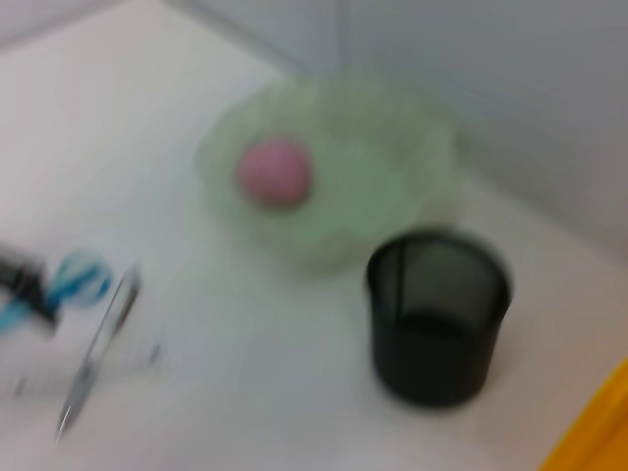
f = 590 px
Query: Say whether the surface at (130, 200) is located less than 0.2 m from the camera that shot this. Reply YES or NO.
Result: NO
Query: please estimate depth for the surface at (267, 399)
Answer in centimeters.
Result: 40.6 cm
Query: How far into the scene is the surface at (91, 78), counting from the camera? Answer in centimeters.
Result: 66.3 cm
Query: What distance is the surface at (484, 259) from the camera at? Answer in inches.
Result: 14.3 in
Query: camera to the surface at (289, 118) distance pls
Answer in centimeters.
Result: 56.3 cm
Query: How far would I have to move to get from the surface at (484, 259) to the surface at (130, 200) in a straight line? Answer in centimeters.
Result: 32.4 cm
